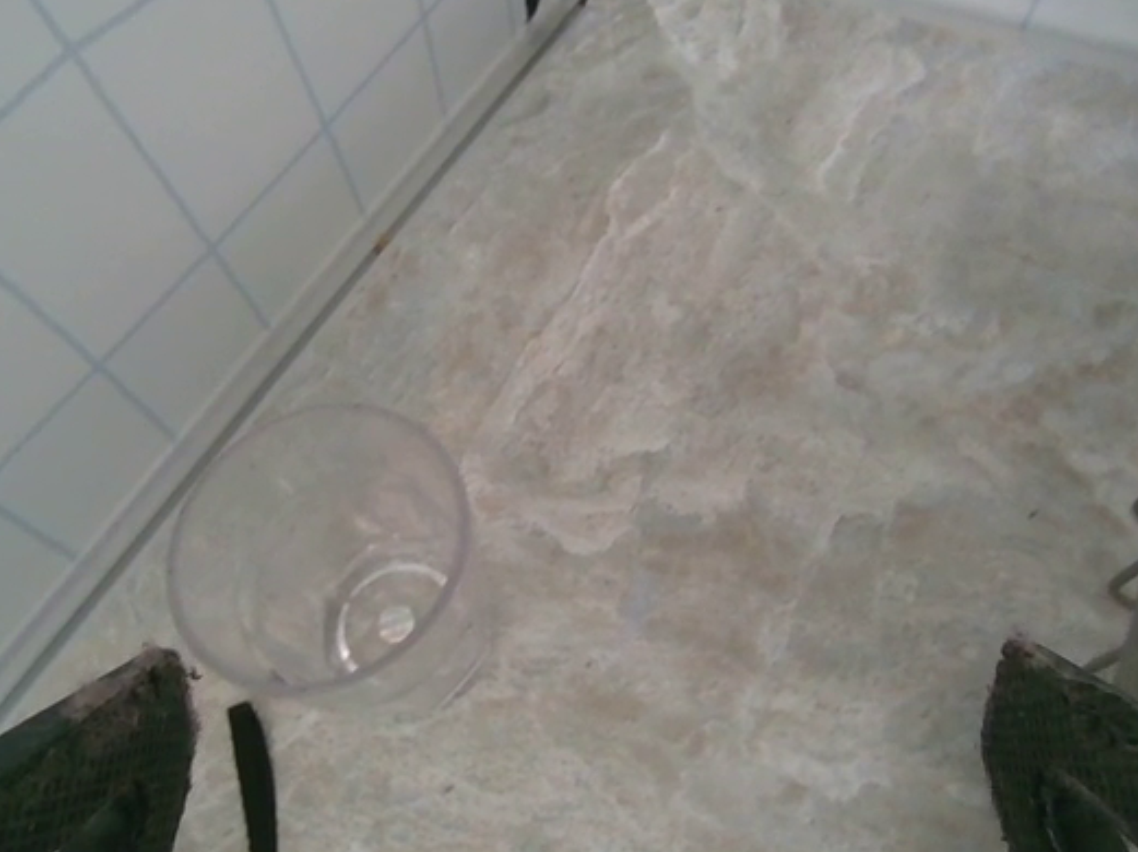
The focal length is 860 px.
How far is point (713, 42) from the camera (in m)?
0.46
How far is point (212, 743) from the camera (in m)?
0.29
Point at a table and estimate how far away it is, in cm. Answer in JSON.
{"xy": [800, 311], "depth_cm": 36.3}
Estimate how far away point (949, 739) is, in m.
0.27
